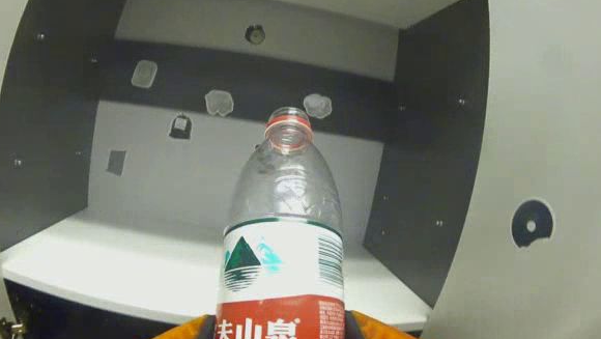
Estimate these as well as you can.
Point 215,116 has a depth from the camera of 349 millimetres.
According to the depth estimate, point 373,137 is 384 millimetres from the camera.
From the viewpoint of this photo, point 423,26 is 319 millimetres away.
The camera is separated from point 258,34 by 344 millimetres.
